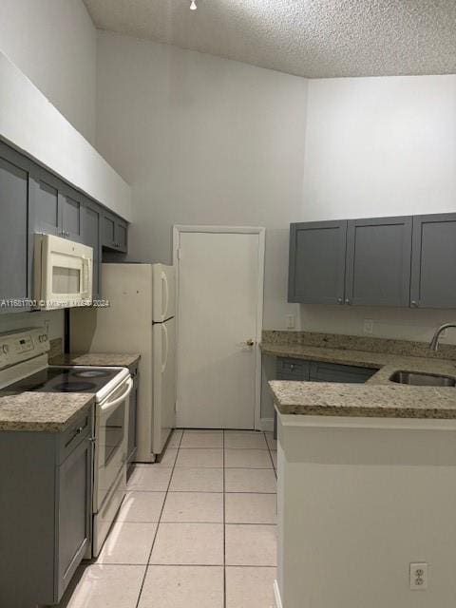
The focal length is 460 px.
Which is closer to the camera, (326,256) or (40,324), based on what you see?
(40,324)

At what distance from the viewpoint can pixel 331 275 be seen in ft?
12.8

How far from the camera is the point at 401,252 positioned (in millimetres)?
3555

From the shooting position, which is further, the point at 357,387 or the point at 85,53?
the point at 85,53

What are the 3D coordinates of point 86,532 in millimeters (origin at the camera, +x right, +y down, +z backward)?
(-709, 1149, -2293)

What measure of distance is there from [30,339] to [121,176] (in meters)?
2.15

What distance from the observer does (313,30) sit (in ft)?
11.0

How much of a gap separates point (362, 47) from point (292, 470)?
10.7 feet

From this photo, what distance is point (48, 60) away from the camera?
3.14 metres

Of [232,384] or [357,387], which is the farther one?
[232,384]

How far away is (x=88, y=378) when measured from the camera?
8.94 ft

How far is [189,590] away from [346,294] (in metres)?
2.49

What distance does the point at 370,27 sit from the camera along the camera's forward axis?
316cm

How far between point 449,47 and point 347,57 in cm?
77

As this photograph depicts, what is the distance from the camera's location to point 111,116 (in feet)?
14.3

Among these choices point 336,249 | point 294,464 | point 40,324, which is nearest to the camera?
point 294,464

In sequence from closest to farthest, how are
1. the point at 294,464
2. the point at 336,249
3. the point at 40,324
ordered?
the point at 294,464 → the point at 40,324 → the point at 336,249

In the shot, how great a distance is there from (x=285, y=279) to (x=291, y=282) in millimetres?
265

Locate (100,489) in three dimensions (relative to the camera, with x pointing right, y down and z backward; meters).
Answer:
(-0.67, 0.98, -2.40)

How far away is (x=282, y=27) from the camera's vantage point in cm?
340

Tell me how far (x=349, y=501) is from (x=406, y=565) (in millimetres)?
306

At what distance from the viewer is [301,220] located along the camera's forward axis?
4.36 metres

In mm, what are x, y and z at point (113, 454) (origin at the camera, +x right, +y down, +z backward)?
(-677, 891, -2699)
